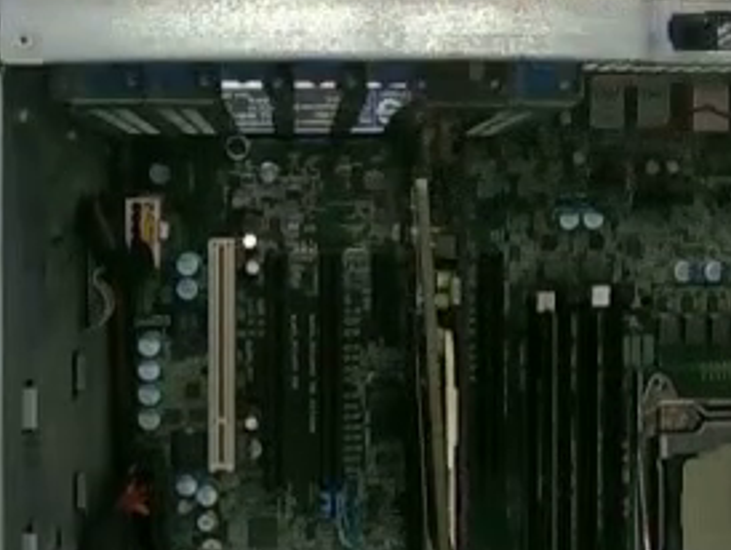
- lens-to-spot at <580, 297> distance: 16 inches
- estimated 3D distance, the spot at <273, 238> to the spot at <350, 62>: 6 inches
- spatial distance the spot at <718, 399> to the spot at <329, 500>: 6 inches
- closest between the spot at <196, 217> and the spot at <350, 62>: the spot at <350, 62>
